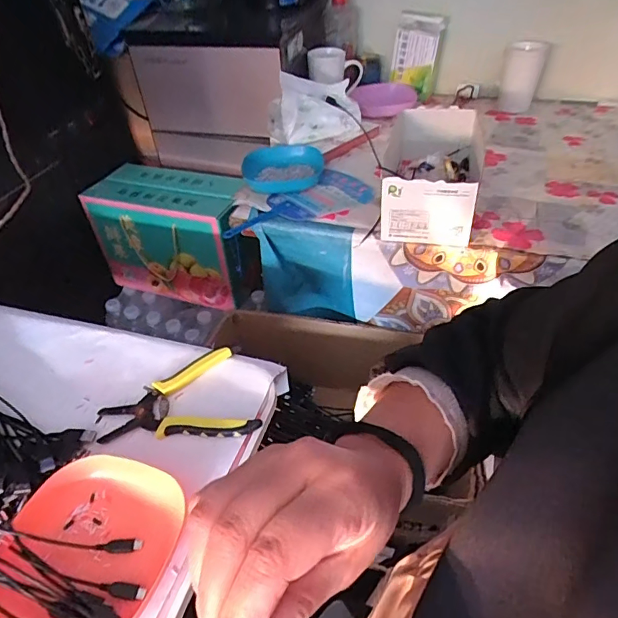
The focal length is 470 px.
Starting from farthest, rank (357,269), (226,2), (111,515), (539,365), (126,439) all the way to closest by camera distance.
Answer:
(226,2)
(357,269)
(126,439)
(111,515)
(539,365)

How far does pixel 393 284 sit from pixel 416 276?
3.9 cm

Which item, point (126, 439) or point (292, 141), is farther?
point (292, 141)

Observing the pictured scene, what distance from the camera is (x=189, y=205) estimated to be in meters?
0.92

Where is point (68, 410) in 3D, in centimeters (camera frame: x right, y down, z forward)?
(-26.0, 10.9, 50.4)

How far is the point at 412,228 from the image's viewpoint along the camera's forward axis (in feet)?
2.08

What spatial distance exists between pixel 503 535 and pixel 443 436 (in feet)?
0.29

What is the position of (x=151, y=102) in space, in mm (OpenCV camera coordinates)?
(-322, -421, 954)

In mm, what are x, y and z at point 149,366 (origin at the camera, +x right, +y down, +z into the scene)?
(-183, 66, 537)

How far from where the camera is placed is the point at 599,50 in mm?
811

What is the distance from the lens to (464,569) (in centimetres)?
23.3

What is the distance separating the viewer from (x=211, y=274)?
969mm

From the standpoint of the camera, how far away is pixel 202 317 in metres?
1.01

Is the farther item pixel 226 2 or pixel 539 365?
pixel 226 2

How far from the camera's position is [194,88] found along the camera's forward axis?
90.3 centimetres

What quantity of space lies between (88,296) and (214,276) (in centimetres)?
29.6

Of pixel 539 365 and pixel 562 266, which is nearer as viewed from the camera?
pixel 539 365

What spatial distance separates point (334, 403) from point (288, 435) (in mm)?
221

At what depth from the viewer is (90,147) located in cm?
93.7

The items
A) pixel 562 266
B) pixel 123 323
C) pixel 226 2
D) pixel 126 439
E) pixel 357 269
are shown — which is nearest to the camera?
pixel 126 439

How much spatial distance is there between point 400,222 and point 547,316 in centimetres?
35.7

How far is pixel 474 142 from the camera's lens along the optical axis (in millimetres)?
800

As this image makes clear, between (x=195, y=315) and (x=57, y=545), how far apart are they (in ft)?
2.16
